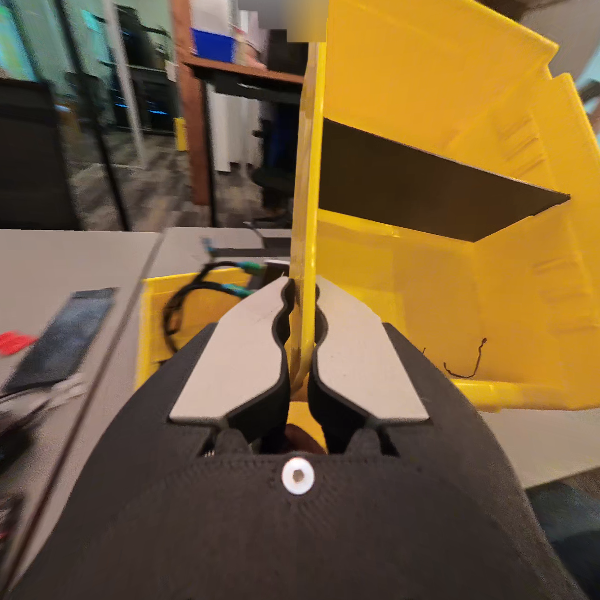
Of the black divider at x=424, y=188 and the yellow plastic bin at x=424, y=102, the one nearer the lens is the black divider.
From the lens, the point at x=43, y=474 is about 11.0in away.
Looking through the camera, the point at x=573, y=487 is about 14.6in away.
